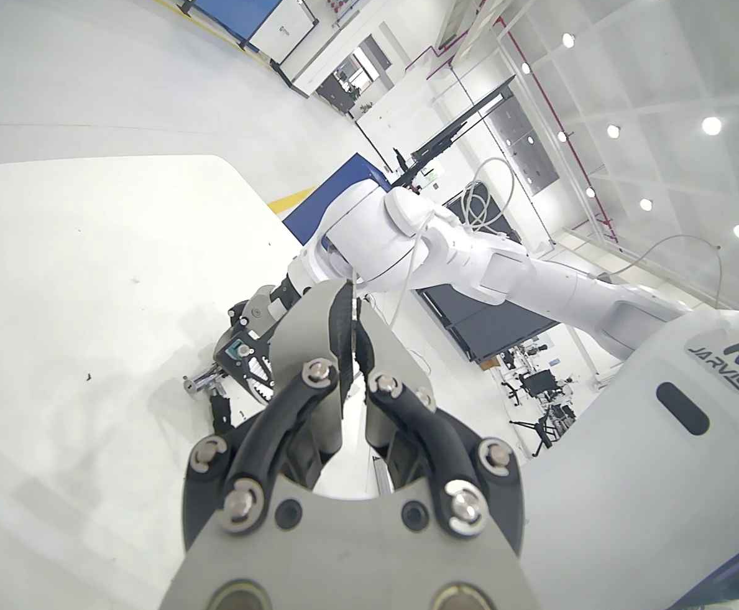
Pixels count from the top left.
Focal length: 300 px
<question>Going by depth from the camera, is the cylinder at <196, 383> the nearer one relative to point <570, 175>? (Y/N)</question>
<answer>Y</answer>
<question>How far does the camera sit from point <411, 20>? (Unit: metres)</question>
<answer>5.563 metres</answer>
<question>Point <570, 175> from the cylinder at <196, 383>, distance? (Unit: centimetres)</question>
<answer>764.2 centimetres</answer>
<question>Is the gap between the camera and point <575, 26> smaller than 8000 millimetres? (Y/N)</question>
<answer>Y</answer>
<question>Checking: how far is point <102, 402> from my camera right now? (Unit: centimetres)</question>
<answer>24.3 centimetres</answer>
